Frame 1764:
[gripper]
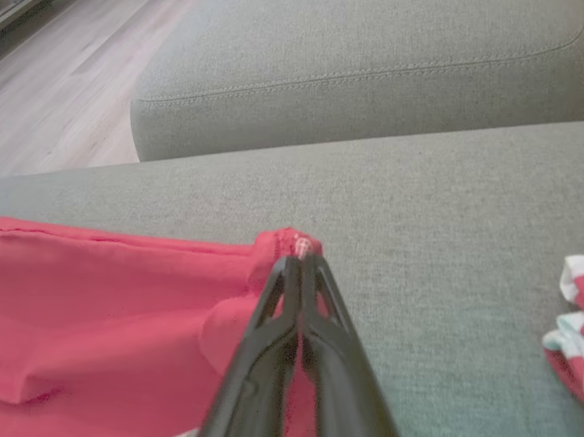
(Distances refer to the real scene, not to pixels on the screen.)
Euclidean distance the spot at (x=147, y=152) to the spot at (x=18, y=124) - 124.9 cm.
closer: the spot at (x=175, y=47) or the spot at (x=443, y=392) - The spot at (x=443, y=392).
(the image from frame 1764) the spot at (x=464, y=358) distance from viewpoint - 14.9 cm.
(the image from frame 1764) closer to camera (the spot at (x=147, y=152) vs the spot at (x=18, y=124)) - The spot at (x=147, y=152).
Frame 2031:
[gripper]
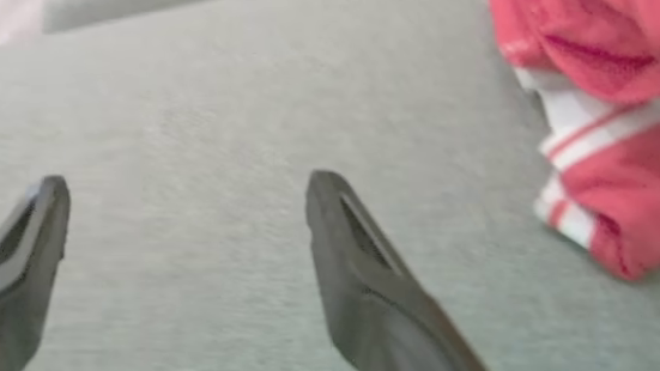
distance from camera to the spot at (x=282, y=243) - 20.2 cm.
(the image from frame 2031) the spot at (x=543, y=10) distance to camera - 22.8 cm.
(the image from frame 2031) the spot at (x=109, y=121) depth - 26.4 cm.
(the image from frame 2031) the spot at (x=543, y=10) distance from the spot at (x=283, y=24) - 14.3 cm.
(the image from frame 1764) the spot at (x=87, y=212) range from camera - 28.6 cm.
